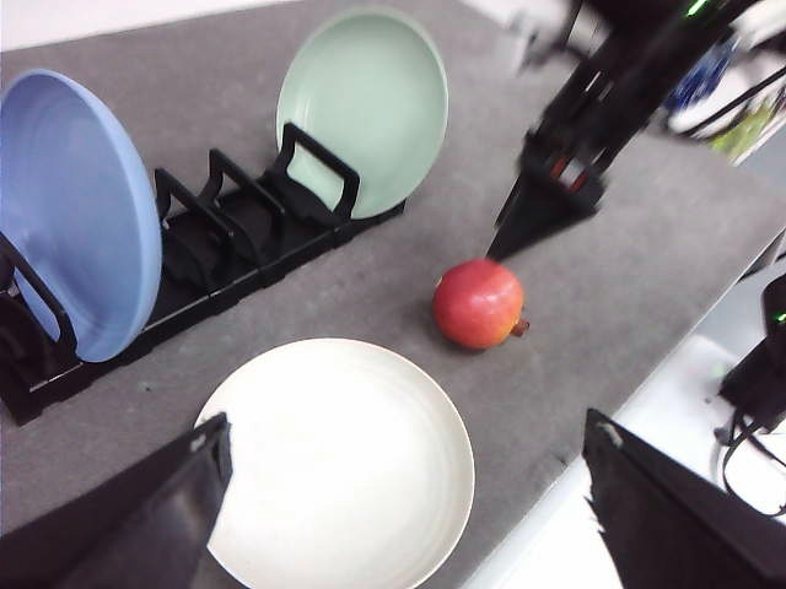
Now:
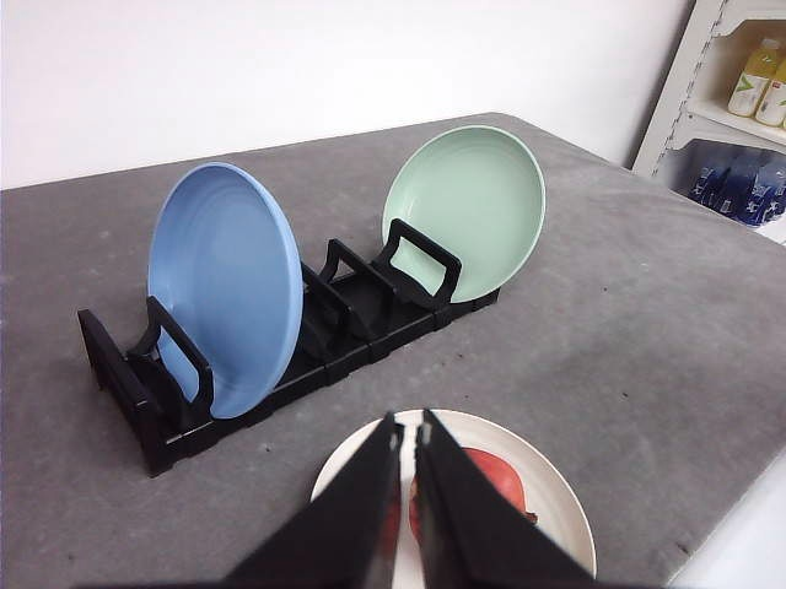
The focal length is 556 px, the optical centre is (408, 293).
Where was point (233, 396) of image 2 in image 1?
[105, 335]
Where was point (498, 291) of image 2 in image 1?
[403, 203]
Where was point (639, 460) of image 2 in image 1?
[529, 375]
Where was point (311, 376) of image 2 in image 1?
[193, 307]
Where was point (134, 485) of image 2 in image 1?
[0, 435]
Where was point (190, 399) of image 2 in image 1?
[55, 339]
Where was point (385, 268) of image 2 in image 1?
[280, 178]
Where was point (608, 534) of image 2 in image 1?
[492, 450]
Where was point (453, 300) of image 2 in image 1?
[354, 215]
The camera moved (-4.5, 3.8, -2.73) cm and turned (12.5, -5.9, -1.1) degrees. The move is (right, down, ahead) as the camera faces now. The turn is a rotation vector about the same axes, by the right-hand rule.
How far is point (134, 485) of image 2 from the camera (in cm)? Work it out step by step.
In image 1: (0, 435)
Lens distortion: small
With the camera's turn undone = (0, 435) rotated by (-12.5, 5.9, 1.1) degrees = (51, 551)
Parallax in x = 51 - 134 = -83 px
Pixels from centre = 51 - 408 = -357 px
Depth = (focal length * move right - pixels from centre * move ahead) / parallax = (556 * (-4.5) - (-357) * (-2.73)) / (-83) = (-2502 - 974.61) / (-83) = -3476.61 / (-83) = 41.9 cm
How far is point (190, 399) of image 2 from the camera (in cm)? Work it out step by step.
In image 1: (55, 339)
Lens distortion: small
With the camera's turn undone = (55, 339) rotated by (-12.5, 5.9, 1.1) degrees = (117, 453)
Parallax in x = 117 - 190 = -73 px
Pixels from centre = 117 - 408 = -291 px
Depth = (focal length * move right - pixels from centre * move ahead) / parallax = (556 * (-4.5) - (-291) * (-2.73)) / (-73) = (-2502 - 794.43) / (-73) = -3296.43 / (-73) = 45.2 cm
